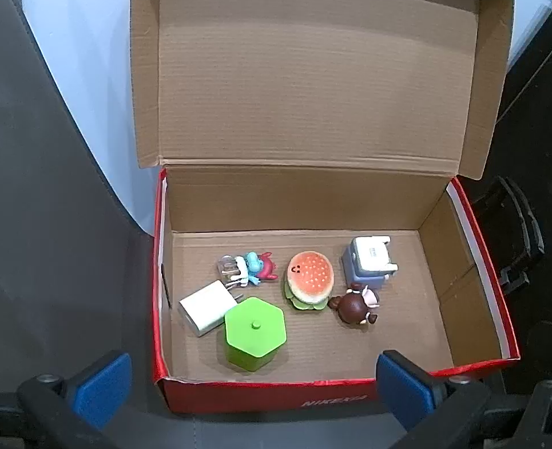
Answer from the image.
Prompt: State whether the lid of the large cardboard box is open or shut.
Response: The lid of the large cardboard box is open.

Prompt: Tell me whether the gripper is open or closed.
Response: The gripper is open.

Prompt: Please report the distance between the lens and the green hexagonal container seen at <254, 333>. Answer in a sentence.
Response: The green hexagonal container seen at <254, 333> appears at a camera distance of 35.7 cm.

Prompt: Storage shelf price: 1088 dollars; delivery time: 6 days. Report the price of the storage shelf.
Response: The storage shelf costs 1088 dollars.

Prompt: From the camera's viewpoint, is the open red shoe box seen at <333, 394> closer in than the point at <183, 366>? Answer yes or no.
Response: yes

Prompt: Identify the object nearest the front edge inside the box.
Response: It is a green hexagonal object with a small knob on top, like a lidded container.

